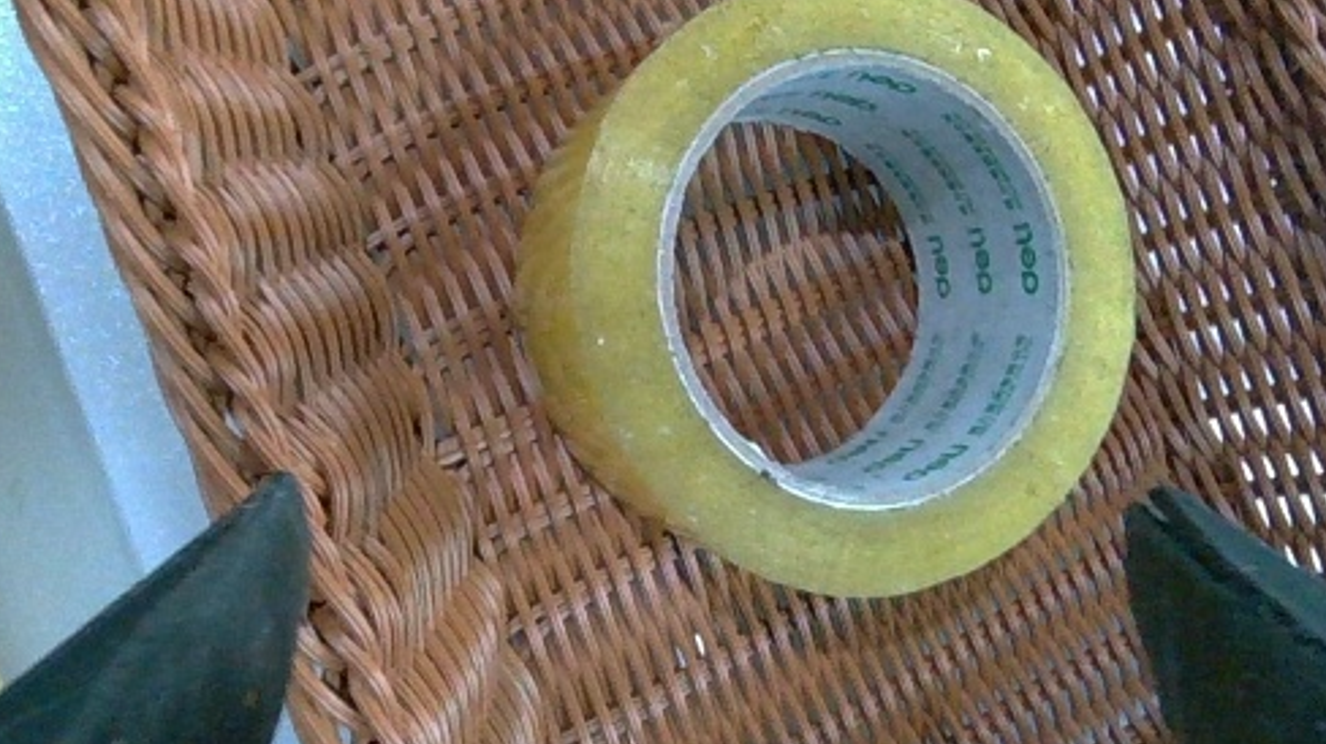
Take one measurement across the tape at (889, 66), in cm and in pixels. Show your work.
Real size ≈ 11.0 cm
Edges: (630, 79), (1056, 506)
Apparent size = √((1056 − 630)² + (506 − 79)²) = 603 px
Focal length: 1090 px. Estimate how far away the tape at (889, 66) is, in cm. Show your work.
Distance = focal length × real size / apparent size = 1090 × 11.0 / 603 = 19.9 cm
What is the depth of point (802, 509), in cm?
18.0
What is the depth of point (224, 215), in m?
0.172
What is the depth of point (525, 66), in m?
0.240
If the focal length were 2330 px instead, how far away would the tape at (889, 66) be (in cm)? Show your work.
Distance = focal length × real size / apparent size = 2330 × 11.0 / 603 = 42.5 cm
